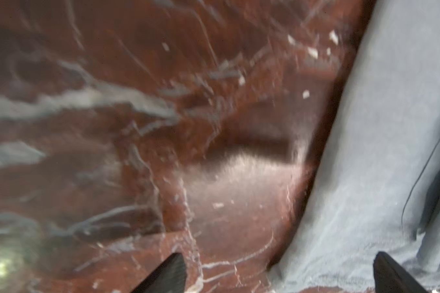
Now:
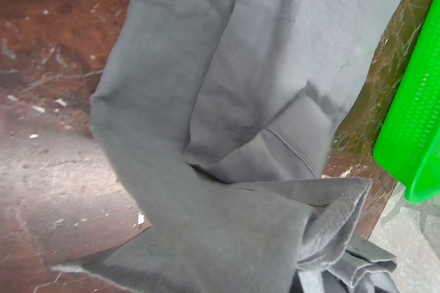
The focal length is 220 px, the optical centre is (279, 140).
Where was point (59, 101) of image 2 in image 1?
[332, 36]
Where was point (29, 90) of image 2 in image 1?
[307, 24]
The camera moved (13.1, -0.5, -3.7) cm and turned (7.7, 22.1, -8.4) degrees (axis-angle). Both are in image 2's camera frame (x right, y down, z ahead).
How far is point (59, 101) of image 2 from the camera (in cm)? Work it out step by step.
In image 1: (332, 36)
Lens distortion: small, but non-square pixels can throw off triangulation
Depth by eye ≈ 14.0 cm
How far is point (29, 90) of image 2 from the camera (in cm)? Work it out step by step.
In image 1: (307, 24)
Lens distortion: small, but non-square pixels can throw off triangulation
Depth by eye ≈ 13.1 cm
